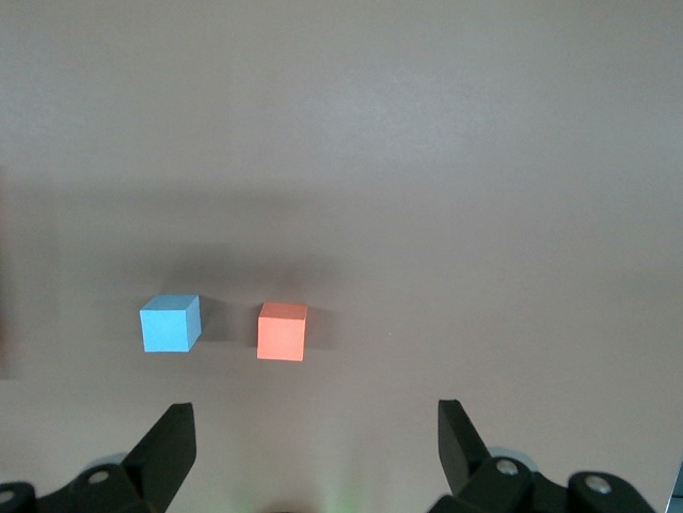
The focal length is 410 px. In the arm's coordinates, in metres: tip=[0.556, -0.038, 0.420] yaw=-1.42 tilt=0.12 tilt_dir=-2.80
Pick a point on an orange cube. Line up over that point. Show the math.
Orange cube: at (281, 331)
Going straight down, the gripper lands at: (326, 230)
Gap right in the picture ~ -0.062 m
Gap up in the picture ~ -0.125 m
Picture right, in the arm's axes = (cos(yaw), sin(yaw)) = (cos(-1.42), sin(-1.42)) = (0.150, -0.989)
Picture up, in the arm's axes = (-sin(yaw), cos(yaw)) = (0.989, 0.150)
Move = gap right * picture right + gap up * picture up = -0.062 * (0.150, -0.989) + (-0.125) * (0.989, 0.150) = (-0.133, 0.043) m
Target = tip + move = (0.556, -0.038) + (-0.133, 0.043) = (0.423, 0.005) m
Length of the move = sqrt((-0.133)**2 + 0.043**2) = 0.140 m
Lined up before the move (within 0.02 m)? 0.140 >= 0.02, so no
